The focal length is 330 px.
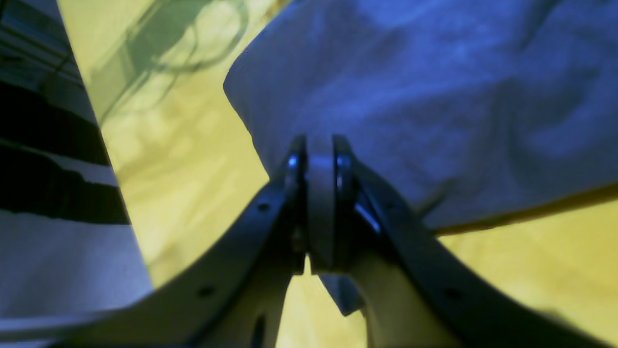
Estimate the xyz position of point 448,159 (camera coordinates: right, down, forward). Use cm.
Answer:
(7.0, -0.7, 16.3)

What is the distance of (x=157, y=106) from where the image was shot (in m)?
0.296

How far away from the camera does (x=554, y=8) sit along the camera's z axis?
0.533ft

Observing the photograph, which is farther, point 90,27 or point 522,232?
point 90,27

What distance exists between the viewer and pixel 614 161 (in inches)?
5.22

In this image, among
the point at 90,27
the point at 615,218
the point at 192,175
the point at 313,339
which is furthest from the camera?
the point at 90,27

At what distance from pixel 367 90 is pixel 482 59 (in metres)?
0.065

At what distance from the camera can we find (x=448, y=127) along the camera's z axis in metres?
0.166

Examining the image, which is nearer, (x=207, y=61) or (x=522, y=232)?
(x=522, y=232)

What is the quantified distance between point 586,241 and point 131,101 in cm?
35.1

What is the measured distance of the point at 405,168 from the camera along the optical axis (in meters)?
0.172

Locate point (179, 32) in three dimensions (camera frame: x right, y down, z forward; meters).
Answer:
(-0.120, -0.131, 0.311)

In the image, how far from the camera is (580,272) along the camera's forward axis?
13.1cm

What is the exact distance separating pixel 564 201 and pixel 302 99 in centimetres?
15.4

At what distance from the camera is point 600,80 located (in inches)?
5.72

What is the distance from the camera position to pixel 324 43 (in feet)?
0.712

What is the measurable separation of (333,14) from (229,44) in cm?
10.0

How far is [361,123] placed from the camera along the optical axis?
18.9 centimetres

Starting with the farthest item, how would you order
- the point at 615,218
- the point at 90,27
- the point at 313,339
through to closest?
the point at 90,27, the point at 313,339, the point at 615,218

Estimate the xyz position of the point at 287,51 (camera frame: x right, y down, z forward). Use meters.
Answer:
(-0.014, -0.084, 0.229)

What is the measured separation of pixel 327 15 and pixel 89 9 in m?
0.343

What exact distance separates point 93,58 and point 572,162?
437 mm

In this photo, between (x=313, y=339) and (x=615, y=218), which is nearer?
(x=615, y=218)
